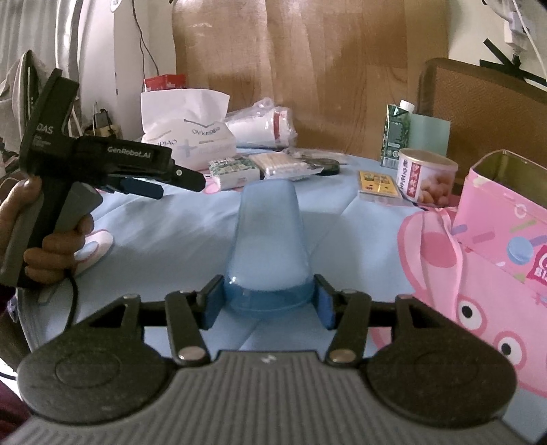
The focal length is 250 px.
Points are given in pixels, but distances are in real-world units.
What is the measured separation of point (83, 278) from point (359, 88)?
21.75 inches

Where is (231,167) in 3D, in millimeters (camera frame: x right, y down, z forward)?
(-47, -65, 318)

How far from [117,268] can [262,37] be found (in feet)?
1.931

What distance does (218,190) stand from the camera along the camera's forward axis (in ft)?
1.018

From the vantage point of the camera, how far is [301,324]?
13.1 centimetres

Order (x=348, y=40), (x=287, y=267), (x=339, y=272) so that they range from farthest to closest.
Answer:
1. (x=348, y=40)
2. (x=339, y=272)
3. (x=287, y=267)

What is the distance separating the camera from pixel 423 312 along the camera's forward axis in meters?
0.070

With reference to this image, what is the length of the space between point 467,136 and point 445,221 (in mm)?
282

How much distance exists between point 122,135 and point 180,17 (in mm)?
426

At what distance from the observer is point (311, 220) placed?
239mm

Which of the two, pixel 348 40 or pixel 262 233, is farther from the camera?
pixel 348 40

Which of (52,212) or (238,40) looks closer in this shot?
(52,212)

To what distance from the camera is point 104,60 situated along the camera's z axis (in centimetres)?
61.4

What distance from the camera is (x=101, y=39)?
585 millimetres

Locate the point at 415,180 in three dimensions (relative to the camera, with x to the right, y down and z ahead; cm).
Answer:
(17.7, -4.6, 26.5)

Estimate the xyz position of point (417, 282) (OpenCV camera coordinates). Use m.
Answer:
(0.107, 0.045, 0.154)

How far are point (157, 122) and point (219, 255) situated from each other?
0.281m

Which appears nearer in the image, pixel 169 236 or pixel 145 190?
pixel 169 236

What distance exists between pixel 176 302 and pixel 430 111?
1.696ft

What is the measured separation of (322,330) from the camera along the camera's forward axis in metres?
0.130

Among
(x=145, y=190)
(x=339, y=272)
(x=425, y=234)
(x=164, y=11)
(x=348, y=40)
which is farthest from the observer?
(x=164, y=11)

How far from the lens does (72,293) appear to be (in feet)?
0.493

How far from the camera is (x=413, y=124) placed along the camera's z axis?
0.374 meters
